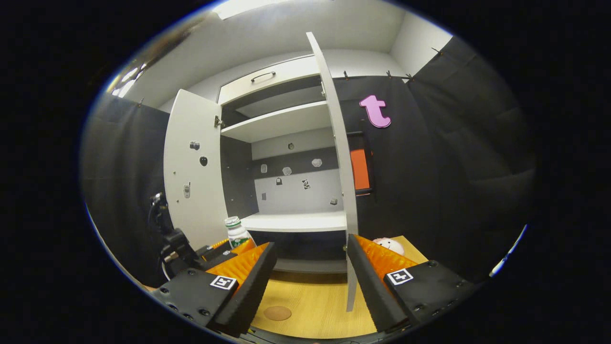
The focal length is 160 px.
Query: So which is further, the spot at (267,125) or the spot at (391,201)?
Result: The farther one is the spot at (391,201).
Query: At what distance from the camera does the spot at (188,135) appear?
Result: 36.6 cm from the camera.
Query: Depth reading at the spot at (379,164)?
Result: Estimated at 78.5 cm.
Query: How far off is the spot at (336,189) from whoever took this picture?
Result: The camera is 69.4 cm from the spot at (336,189).
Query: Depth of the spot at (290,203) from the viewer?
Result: 74.3 cm or so.
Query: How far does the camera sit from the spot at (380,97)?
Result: Depth: 76.5 cm.
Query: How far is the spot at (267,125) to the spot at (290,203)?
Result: About 43.2 cm.
